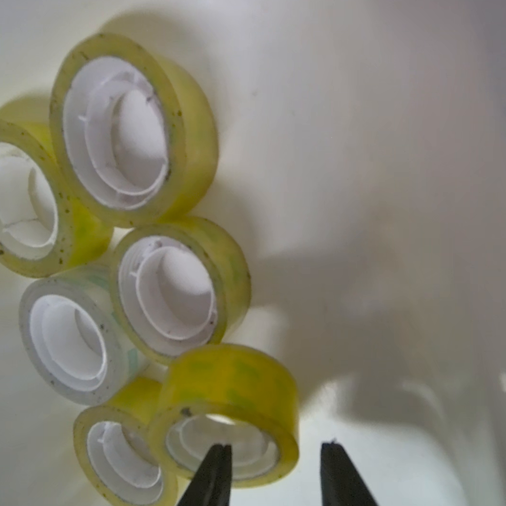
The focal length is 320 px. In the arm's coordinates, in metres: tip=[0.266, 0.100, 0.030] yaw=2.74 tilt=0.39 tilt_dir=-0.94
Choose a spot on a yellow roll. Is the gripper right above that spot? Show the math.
Yellow roll: pixel (229, 394)
Where the gripper would land: (273, 459)
Offset right in the picture ≈ -0.007 m
Offset up in the picture ≈ 0.027 m
Picture right, in the arm's axes = (cos(yaw), sin(yaw)) = (cos(2.74), sin(2.74)) = (-0.920, 0.391)
Picture up, in the arm's axes = (-sin(yaw), cos(yaw)) = (-0.391, -0.920)
Move = offset right * picture right + offset up * picture up = -0.007 * (-0.920, 0.391) + 0.027 * (-0.391, -0.920) = (-0.004, -0.028) m
Target = tip + move = (0.266, 0.100) + (-0.004, -0.028) = (0.262, 0.072) m
Length of the move = sqrt((-0.004)^2 + (-0.028)^2) = 0.028 m
Lined up (within 0.02 m)? 0.028 >= 0.02, so no
